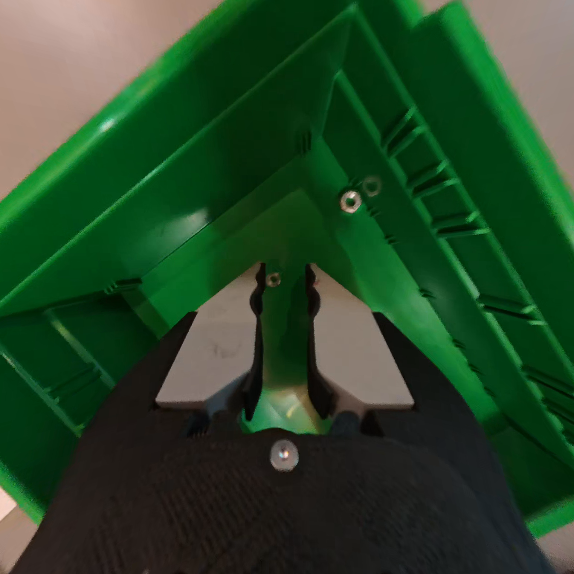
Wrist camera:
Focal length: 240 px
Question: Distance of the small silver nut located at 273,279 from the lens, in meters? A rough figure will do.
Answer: around 0.18 meters

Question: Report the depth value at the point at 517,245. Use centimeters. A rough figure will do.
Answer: around 9 centimeters

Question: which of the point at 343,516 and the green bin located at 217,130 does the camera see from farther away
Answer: the green bin located at 217,130

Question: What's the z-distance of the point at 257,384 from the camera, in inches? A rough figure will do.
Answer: around 3 inches

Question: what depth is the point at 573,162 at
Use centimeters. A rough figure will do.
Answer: around 16 centimeters

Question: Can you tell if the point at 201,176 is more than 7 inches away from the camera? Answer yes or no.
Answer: no

